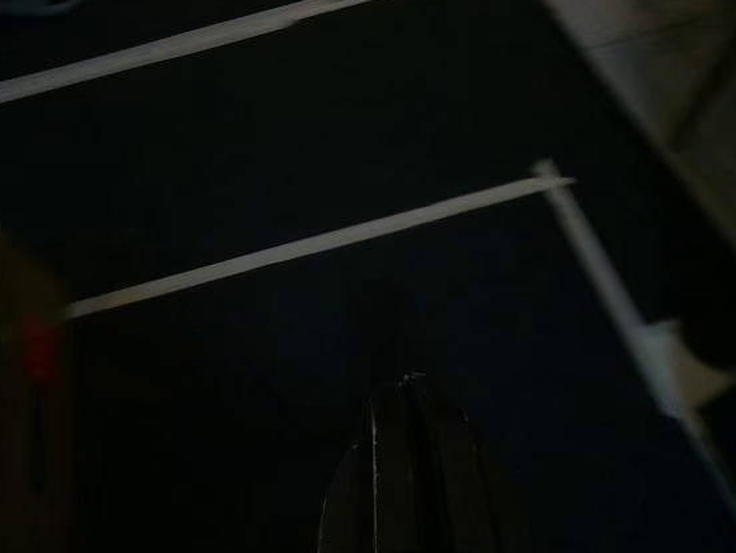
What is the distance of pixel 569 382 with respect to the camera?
69.1cm

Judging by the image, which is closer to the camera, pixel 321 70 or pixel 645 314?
pixel 645 314

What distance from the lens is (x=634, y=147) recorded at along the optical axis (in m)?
0.858

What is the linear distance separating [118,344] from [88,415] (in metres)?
0.107

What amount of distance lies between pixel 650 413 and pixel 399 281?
0.364m

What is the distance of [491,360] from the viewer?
2.343 feet

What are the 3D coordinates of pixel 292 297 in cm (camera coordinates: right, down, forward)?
(-11.1, 3.2, 78.9)

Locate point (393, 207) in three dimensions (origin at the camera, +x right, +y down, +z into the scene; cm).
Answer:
(3.9, -10.8, 84.8)

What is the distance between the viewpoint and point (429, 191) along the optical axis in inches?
33.70

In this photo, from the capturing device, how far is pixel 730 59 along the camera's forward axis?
764mm

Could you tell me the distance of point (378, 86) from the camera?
976 mm

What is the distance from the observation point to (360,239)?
2.707 feet

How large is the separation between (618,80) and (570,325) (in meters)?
0.473

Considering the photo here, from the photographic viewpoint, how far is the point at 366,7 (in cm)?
108.6

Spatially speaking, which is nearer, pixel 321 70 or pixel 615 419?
pixel 615 419

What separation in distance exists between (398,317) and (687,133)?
1.771ft
